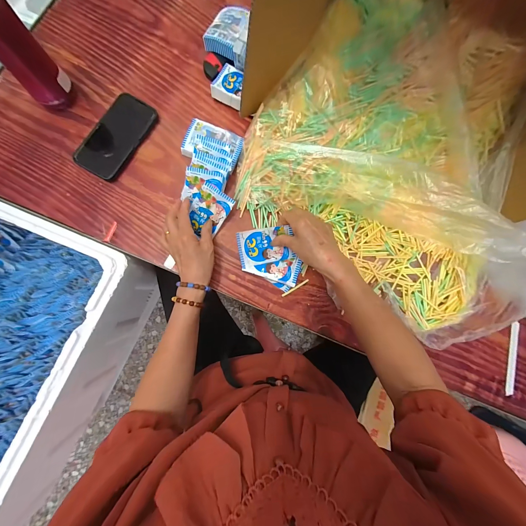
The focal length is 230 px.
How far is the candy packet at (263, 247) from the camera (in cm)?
42.8
